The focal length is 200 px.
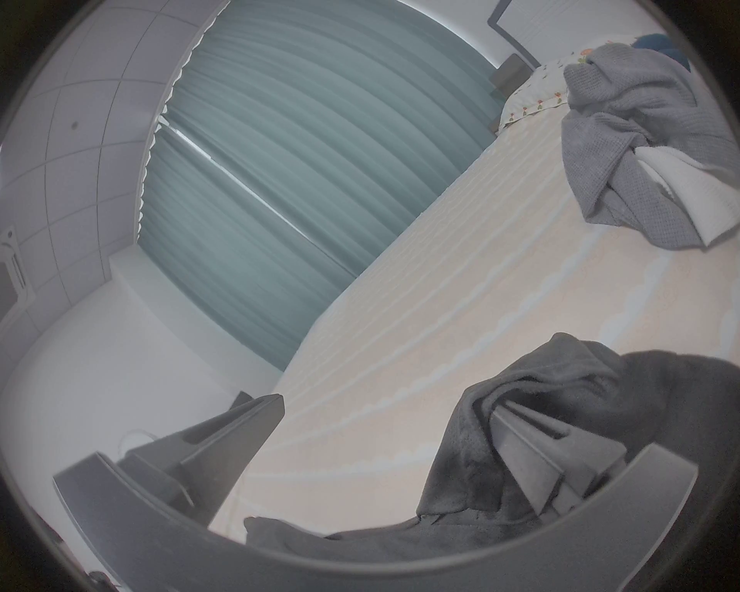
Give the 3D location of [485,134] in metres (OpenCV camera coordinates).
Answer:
(0.712, -0.998, 0.908)

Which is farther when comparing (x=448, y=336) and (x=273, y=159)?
(x=273, y=159)

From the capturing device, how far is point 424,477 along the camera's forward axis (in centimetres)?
12.2

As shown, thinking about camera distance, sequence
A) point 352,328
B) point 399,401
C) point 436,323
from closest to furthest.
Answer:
point 399,401 < point 436,323 < point 352,328

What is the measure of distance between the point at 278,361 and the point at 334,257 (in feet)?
4.790

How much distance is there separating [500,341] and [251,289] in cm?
194.3

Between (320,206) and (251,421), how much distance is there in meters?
1.402

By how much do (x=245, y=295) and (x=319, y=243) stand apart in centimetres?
95.5

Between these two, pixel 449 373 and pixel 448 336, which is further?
pixel 448 336

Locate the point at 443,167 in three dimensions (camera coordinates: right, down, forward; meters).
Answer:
(0.455, -0.789, 1.049)

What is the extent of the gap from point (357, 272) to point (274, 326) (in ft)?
3.450

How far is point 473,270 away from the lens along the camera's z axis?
0.264 m

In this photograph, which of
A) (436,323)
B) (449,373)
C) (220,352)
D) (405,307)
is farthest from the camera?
(220,352)

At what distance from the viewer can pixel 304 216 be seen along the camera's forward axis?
4.311 ft

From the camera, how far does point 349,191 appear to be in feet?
3.932

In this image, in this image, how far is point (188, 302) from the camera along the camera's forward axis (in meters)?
1.785

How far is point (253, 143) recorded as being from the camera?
106.9cm

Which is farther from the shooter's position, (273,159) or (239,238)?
(239,238)

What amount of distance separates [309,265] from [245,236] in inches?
23.99

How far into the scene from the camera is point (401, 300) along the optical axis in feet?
1.322

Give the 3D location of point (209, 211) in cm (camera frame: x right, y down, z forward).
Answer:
(-135.5, -72.4, 133.0)

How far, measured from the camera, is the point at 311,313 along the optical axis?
171.4 cm

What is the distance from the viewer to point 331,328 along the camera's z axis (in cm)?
77.5
